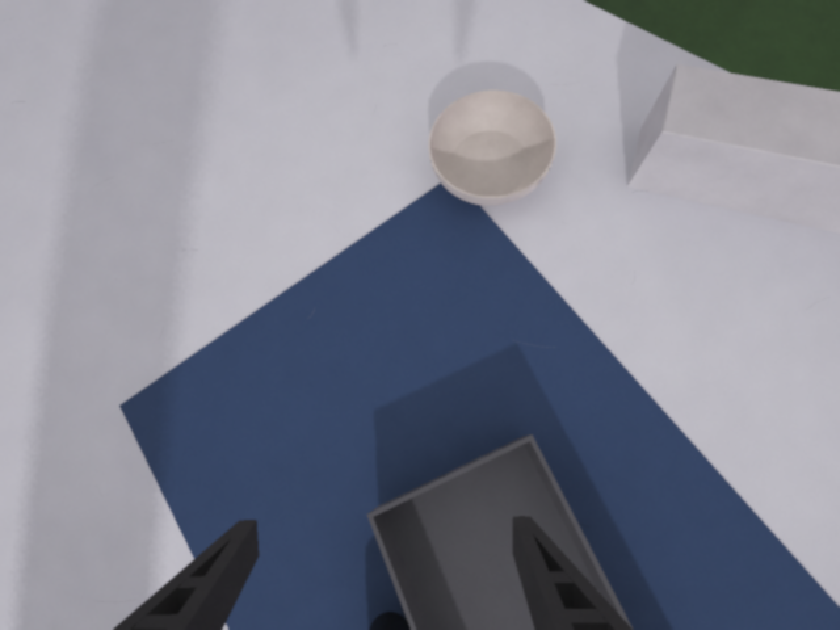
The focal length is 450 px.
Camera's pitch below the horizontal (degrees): 73
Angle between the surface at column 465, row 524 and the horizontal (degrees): 0
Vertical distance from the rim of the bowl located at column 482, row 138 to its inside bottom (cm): 2.5
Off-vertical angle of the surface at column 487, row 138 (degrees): 90
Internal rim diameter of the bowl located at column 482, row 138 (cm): 8.6
